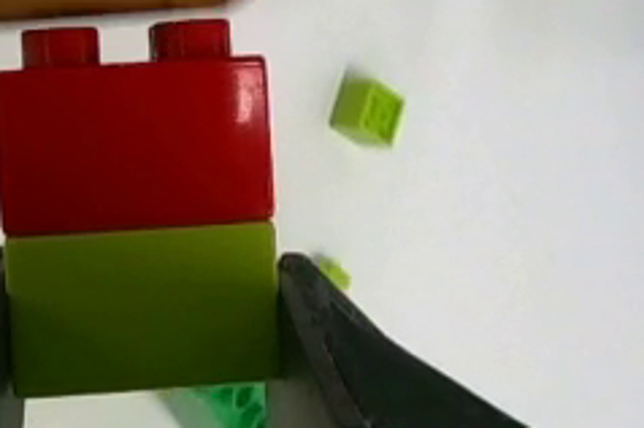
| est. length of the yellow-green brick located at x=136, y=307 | 3.0 cm. |
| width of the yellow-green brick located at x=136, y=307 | 1.9 cm. |
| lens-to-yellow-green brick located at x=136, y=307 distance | 12.2 cm. |
